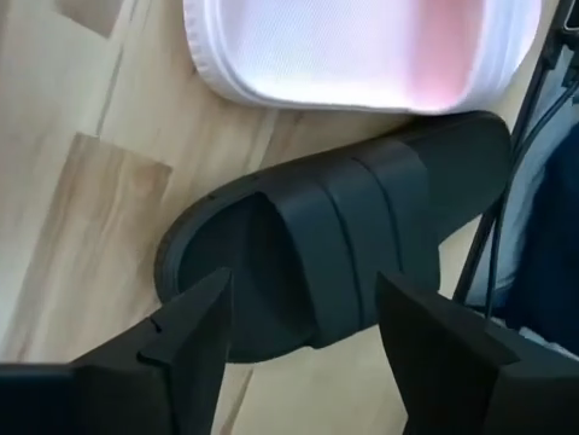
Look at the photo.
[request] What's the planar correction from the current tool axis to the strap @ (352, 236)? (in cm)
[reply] 3.0 centimeters right and 2.2 centimeters down
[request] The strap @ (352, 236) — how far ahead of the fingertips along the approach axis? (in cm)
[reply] 9.4 centimeters
